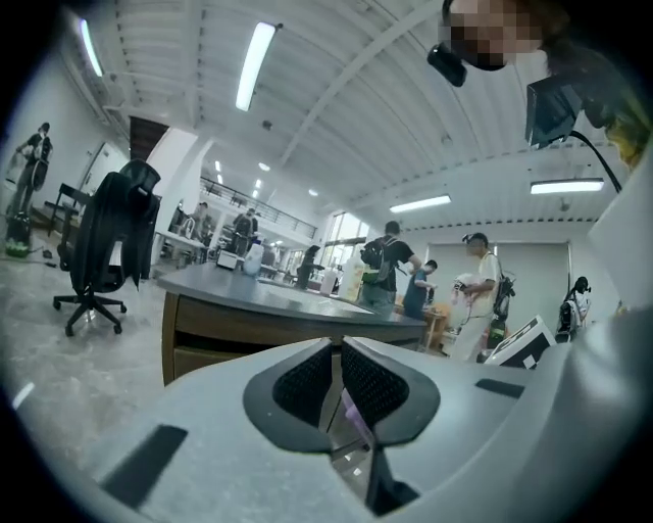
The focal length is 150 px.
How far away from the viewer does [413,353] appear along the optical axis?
0.075 m

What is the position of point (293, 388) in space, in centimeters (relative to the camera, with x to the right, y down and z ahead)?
(-2.0, 6.8, 6.7)

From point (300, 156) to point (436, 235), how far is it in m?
3.786

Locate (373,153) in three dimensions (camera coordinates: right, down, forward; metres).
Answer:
(0.669, -1.716, 2.125)

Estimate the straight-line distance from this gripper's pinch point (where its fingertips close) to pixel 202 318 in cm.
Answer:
19.9

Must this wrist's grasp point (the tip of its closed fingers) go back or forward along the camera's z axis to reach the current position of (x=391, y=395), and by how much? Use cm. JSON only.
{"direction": "back", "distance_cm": 4.8}

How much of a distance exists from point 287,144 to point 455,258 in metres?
4.481

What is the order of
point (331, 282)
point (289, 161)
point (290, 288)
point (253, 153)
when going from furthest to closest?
point (289, 161) → point (253, 153) → point (331, 282) → point (290, 288)

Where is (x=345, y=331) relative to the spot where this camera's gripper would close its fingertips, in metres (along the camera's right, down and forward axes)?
(0.022, 0.100, 0.211)

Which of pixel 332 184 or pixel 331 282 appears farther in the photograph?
pixel 332 184

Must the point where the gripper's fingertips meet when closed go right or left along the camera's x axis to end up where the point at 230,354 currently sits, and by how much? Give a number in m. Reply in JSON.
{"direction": "left", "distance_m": 0.167}

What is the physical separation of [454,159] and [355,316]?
268.7 cm

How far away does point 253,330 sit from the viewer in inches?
8.41

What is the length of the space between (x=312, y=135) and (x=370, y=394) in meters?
2.862

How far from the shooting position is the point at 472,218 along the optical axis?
2.683m

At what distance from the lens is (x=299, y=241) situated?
4.806 metres

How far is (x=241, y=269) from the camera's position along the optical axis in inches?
22.43

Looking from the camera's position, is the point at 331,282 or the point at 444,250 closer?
the point at 331,282

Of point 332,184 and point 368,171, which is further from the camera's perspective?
point 332,184

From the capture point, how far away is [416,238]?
411.3 cm

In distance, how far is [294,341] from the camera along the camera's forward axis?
0.832ft

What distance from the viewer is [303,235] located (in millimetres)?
4859

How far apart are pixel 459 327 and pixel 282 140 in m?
5.104

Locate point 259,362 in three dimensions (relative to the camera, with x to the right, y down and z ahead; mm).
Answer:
(-39, 55, 71)

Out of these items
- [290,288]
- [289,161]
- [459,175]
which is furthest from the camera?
[289,161]

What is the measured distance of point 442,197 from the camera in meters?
2.085

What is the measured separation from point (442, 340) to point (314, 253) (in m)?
3.668
